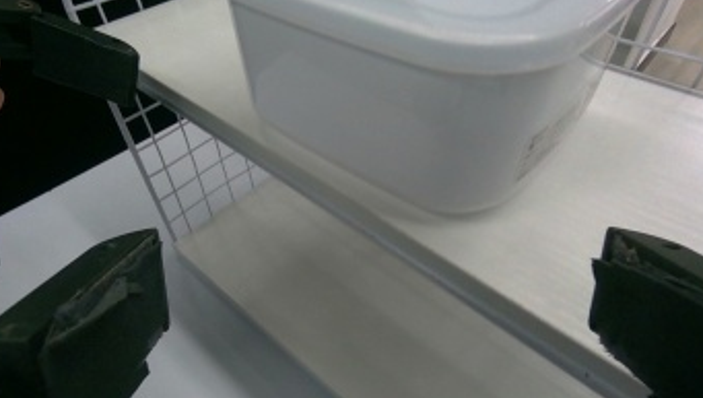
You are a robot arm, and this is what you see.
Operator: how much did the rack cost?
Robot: Can't tell the price from a photo.
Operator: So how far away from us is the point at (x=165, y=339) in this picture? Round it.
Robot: 34 centimetres
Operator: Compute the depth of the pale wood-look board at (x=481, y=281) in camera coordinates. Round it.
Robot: 13 centimetres
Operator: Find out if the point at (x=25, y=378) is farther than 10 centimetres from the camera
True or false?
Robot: false
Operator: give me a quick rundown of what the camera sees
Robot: A white lidded plastic container sits on the upper board of a pale two-level shelf with white wire grid sides. The lower board looks empty in the part that's visible. Dark, worn gripper fingers stick in from the left and right edges.
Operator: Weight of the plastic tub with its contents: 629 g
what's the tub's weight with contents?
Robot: 629 g
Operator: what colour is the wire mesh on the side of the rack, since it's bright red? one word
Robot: White
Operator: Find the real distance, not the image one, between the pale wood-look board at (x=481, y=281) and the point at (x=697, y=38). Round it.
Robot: 241 centimetres
